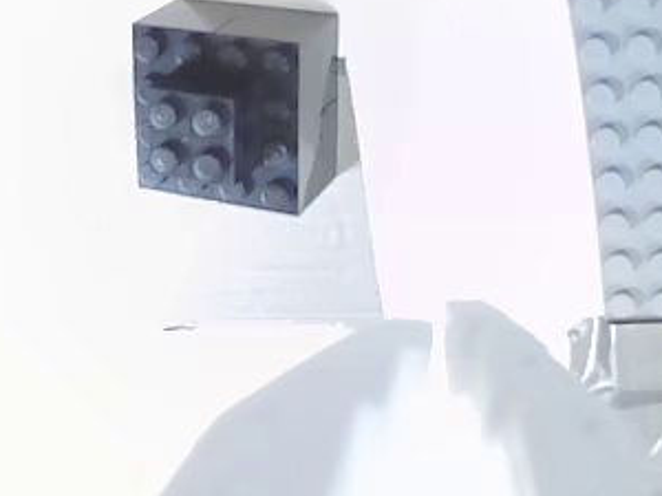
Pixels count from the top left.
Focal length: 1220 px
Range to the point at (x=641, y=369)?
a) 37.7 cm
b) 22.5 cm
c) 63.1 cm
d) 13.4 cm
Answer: b)
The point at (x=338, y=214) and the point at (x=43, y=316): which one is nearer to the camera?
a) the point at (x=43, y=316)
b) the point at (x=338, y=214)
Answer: b)
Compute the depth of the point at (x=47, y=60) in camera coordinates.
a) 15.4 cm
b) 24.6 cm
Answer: b)
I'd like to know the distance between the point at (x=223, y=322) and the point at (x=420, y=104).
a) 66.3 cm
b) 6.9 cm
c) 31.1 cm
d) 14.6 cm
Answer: b)
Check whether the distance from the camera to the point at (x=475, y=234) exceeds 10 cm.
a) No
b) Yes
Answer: b)
